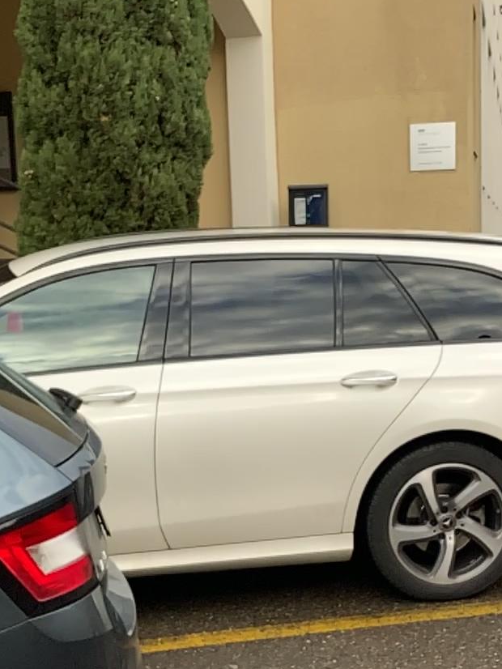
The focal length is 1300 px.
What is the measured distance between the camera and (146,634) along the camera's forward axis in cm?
469

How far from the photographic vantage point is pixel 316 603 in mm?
4921

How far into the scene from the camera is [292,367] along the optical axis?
4.98m

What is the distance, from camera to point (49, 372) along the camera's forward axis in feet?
15.8

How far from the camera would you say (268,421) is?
4889mm
